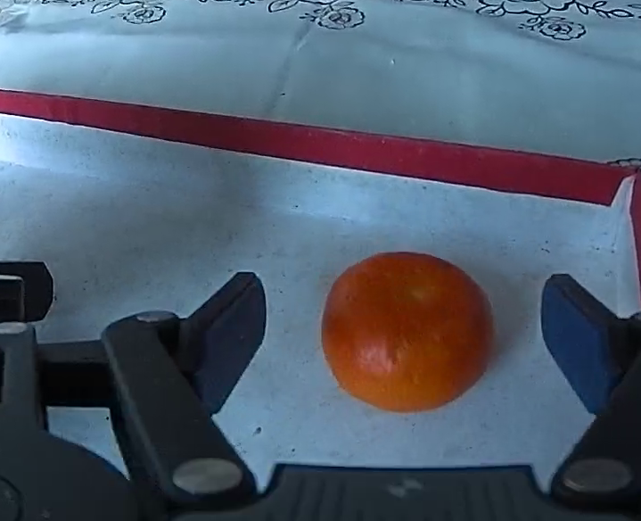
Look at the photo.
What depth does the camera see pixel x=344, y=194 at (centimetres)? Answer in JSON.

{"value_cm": 22}

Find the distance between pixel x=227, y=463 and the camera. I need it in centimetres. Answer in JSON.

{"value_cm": 7}

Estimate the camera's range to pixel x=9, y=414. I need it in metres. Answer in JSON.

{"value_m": 0.07}

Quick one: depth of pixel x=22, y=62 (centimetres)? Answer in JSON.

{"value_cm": 34}

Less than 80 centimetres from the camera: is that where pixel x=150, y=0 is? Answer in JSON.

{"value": true}

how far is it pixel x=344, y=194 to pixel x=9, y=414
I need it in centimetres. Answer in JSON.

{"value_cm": 16}

